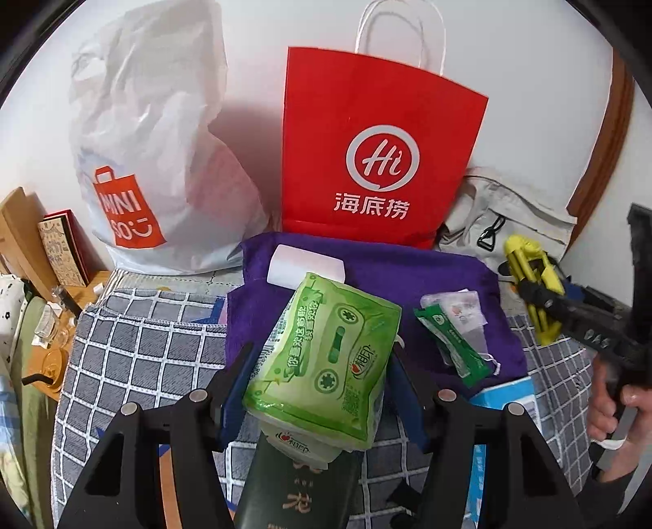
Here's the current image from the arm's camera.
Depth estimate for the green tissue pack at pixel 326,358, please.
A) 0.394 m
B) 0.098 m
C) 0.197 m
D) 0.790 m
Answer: B)
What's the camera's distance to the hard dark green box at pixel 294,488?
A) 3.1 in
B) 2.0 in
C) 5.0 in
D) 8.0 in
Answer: C)
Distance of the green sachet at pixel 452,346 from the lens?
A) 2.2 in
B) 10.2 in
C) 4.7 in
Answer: B)
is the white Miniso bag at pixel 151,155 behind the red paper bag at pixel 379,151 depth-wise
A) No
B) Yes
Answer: A)
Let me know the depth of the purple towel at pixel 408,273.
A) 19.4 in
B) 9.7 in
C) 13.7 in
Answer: C)
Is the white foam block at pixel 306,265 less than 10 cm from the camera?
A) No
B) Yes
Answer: A)
